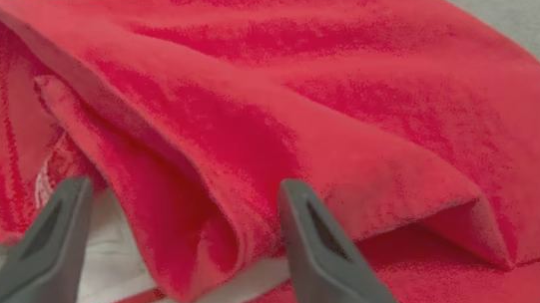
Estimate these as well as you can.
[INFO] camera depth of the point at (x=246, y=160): 12.9 cm.
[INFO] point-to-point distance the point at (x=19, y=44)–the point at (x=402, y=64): 13.7 cm.
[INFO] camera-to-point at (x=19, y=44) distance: 16.4 cm.
